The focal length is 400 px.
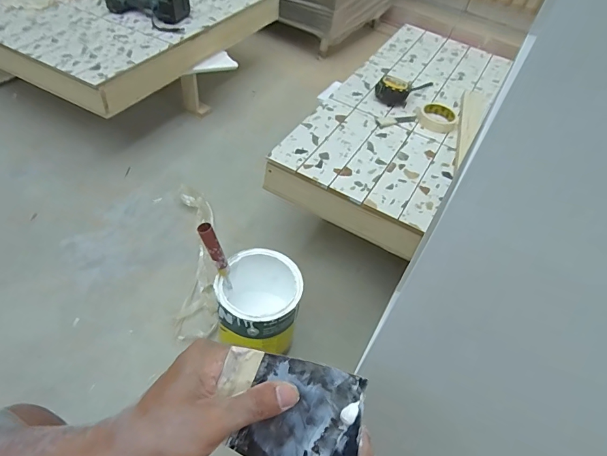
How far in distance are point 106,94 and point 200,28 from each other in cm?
42.8

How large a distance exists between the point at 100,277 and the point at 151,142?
0.594 metres

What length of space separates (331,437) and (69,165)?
1268 mm

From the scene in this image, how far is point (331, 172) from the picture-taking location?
86.6 centimetres

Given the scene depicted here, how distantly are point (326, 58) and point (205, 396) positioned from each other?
1.986 meters

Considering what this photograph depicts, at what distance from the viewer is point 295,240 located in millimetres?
1158

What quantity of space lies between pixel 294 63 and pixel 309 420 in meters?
1.913

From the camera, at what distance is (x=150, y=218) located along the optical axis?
1.135 meters

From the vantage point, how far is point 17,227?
3.458 feet

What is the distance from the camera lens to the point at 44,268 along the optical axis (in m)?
0.982

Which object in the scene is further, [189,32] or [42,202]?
[189,32]

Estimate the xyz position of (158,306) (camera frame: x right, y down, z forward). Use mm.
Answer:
(-348, 187, 915)

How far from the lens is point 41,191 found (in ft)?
3.778

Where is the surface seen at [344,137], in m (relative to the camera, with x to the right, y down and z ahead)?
(0.091, -0.205, 0.959)

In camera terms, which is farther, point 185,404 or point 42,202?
point 42,202

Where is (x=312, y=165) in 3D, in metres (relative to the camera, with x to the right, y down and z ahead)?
(0.016, -0.130, 0.871)

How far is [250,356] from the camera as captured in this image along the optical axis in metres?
0.279

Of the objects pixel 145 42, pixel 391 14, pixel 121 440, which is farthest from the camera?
pixel 391 14

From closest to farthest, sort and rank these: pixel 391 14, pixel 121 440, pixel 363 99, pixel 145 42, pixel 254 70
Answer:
pixel 121 440 → pixel 363 99 → pixel 145 42 → pixel 254 70 → pixel 391 14

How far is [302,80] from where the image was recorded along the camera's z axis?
2003mm

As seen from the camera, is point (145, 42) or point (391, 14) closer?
point (145, 42)

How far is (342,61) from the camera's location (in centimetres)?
205.6

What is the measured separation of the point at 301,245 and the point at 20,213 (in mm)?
796
